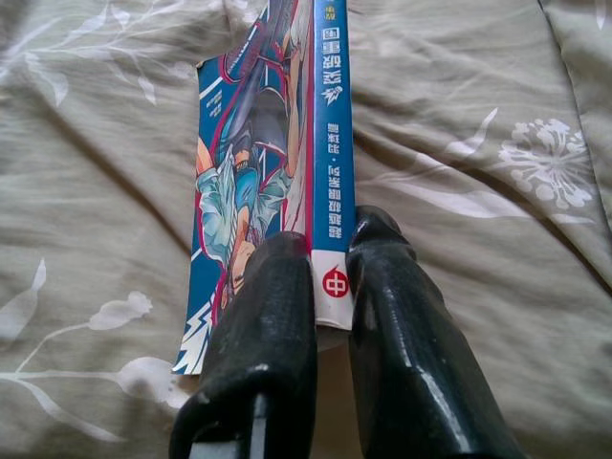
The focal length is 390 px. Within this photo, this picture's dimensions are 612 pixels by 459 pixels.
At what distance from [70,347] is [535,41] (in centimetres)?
33.8

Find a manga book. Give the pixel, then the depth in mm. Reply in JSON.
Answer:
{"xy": [258, 182], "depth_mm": 175}

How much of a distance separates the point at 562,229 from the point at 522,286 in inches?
1.53

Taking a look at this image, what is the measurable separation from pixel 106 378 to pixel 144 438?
1.37 inches

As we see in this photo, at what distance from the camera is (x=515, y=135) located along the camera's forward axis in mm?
221

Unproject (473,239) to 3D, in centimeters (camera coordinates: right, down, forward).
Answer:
(9.4, 0.7, 20.3)

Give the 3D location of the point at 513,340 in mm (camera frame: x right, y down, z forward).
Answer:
(104, 56, 184)

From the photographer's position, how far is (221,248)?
0.646 feet

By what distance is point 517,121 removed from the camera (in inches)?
8.85

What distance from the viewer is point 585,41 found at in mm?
215

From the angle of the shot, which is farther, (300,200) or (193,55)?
(193,55)

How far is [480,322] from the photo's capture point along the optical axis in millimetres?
188

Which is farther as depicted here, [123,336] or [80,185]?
[80,185]

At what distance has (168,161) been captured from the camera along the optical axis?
233 mm

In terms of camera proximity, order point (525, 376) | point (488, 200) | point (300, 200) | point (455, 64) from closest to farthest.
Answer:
point (300, 200) < point (525, 376) < point (488, 200) < point (455, 64)

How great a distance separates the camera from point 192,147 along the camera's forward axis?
0.24 m

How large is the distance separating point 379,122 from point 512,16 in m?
0.14

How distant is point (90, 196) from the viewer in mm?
229
